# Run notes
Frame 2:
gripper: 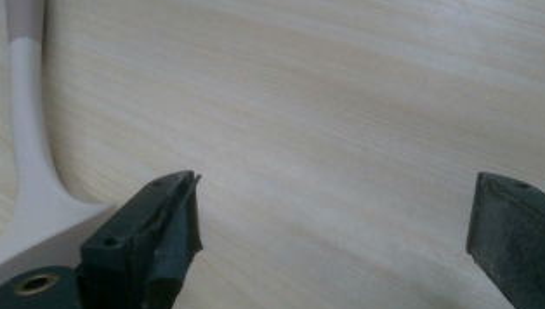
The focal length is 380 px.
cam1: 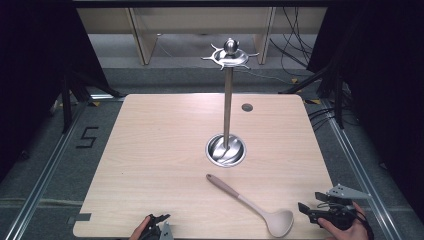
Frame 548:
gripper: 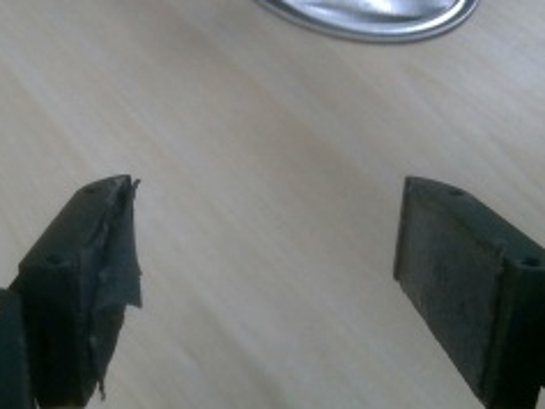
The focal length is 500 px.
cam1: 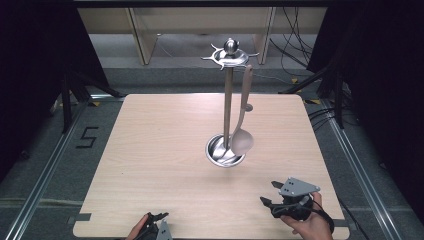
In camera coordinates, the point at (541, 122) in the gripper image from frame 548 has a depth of 23 centimeters.
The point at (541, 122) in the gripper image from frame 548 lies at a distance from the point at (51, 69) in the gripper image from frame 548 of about 21 centimeters.
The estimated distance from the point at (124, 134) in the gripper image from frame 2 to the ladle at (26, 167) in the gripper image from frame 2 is 4 centimeters.
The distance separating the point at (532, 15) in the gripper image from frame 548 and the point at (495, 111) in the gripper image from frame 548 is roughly 8 centimeters.
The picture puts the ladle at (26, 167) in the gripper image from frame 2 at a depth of 16 centimeters.
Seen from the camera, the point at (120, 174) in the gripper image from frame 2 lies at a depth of 17 centimeters.
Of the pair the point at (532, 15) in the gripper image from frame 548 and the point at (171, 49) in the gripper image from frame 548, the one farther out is the point at (532, 15) in the gripper image from frame 548.
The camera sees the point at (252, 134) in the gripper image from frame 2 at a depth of 17 centimeters.
